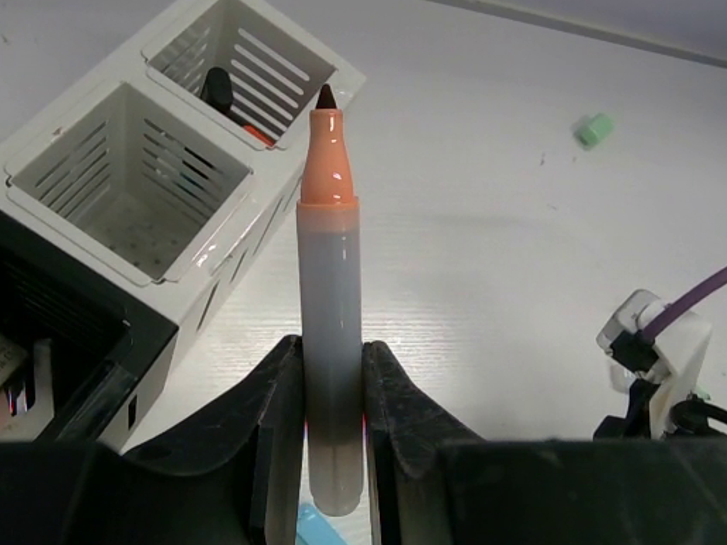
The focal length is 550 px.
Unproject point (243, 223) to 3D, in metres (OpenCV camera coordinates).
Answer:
(-0.056, -0.022, 0.256)

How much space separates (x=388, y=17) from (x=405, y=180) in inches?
7.43

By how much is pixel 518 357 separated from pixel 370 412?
0.38m

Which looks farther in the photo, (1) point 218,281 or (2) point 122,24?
(2) point 122,24

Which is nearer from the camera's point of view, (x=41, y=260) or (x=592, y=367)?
(x=41, y=260)

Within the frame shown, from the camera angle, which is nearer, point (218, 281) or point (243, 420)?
point (243, 420)

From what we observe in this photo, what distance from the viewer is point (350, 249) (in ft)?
0.39

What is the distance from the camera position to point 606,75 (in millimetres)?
651

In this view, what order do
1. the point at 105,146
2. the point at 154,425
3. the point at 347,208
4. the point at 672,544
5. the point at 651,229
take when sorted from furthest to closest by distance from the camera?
1. the point at 651,229
2. the point at 154,425
3. the point at 105,146
4. the point at 347,208
5. the point at 672,544

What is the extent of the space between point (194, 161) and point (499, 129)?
348 mm

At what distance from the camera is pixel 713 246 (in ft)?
1.96

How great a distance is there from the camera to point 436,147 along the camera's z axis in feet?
1.65

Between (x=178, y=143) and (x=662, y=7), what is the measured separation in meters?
0.69

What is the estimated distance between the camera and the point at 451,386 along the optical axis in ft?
1.34

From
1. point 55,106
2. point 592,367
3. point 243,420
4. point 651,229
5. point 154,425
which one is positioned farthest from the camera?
point 651,229

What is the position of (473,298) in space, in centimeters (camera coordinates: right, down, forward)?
(8.9, 2.1, 45.0)

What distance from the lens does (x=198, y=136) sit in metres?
0.27

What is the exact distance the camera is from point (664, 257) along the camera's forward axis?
1.837ft

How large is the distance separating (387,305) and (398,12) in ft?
1.05

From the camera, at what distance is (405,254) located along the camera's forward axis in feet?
1.45

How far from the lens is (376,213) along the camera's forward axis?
1.470 feet

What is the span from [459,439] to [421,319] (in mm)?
347

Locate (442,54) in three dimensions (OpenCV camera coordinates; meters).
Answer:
(0.079, -0.218, 0.558)
